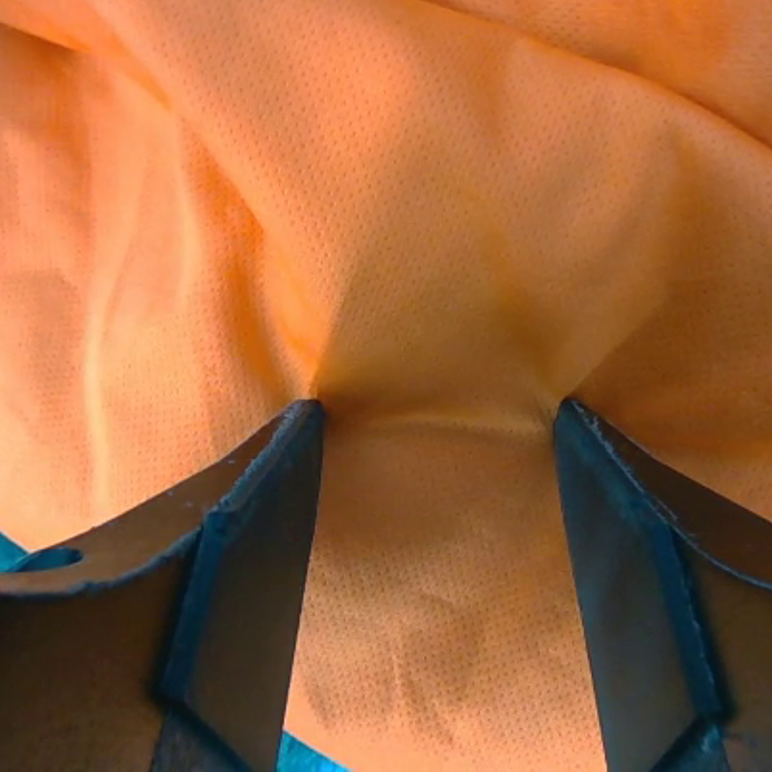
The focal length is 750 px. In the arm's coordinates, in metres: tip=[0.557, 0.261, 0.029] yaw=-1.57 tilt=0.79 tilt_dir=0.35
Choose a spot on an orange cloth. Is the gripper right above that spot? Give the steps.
Orange cloth: at (440, 143)
Spot straight below the gripper: (436, 417)
Offset right in the image ≈ 0.008 m
Offset up in the image ≈ 0.051 m
Image right, in the arm's axes = (cos(yaw), sin(yaw)) = (cos(-1.57), sin(-1.57)) = (0.001, -1.000)
Image up, in the arm's axes = (-sin(yaw), cos(yaw)) = (1.000, 0.001)
Move = offset right × image right + offset up × image up = 0.008 × (0.001, -1.000) + 0.051 × (1.000, 0.001) = (0.051, -0.008) m
New position = tip + move = (0.557, 0.261) + (0.051, -0.008) = (0.608, 0.253) m
Length of the move = √(0.051² + (-0.008)²) = 0.052 m
Lined up (within 0.02 m)? 0.052 ≥ 0.02, so no
